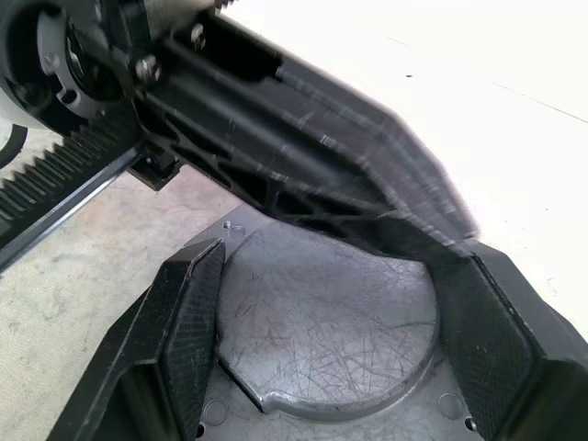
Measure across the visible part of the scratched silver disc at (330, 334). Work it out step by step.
Real size ≈ 5.2 cm
Edges: (219, 302), (427, 362)
Size in the image = sqrt((427 - 219)^2 + (362 - 302)^2) = 216 px
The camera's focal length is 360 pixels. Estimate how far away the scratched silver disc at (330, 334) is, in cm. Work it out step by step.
Distance = focal length * real size / size in the image = 360 * 5.2 / 216 = 8.7 cm
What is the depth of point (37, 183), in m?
0.077
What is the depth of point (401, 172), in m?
0.067
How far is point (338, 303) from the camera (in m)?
0.091
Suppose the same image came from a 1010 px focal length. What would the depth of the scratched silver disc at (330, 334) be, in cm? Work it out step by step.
Distance = focal length * real size / size in the image = 1010 * 5.2 / 216 = 24.3 cm
